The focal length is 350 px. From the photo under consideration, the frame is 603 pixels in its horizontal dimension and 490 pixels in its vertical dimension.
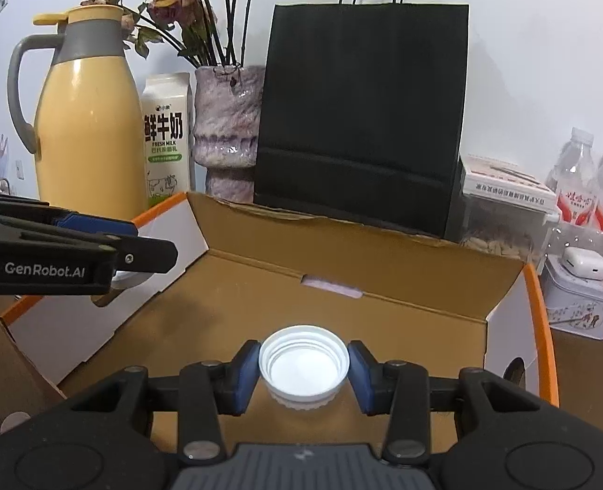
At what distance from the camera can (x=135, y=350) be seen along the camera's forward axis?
24.8 centimetres

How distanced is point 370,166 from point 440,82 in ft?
0.419

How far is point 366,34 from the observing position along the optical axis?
0.344 metres

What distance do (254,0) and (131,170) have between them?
369mm

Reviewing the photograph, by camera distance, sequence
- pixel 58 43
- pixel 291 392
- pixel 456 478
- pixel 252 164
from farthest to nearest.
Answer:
1. pixel 252 164
2. pixel 58 43
3. pixel 291 392
4. pixel 456 478

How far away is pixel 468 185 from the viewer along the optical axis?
0.301 m

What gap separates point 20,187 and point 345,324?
5.250 feet

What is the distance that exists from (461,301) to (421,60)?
0.250 m

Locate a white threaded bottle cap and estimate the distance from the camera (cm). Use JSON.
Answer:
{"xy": [304, 368], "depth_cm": 12.6}

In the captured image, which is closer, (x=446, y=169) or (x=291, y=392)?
(x=291, y=392)

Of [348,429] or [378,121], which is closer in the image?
[348,429]

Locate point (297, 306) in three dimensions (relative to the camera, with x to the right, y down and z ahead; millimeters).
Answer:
(-4, 53, 300)

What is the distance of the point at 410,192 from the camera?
1.237ft

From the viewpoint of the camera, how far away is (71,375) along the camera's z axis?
21.7 centimetres

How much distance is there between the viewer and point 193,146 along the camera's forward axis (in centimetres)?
49.2

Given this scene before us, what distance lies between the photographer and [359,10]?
338 millimetres

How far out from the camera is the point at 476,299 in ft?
0.867

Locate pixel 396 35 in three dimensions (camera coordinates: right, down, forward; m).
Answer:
(0.103, -0.232, 0.327)
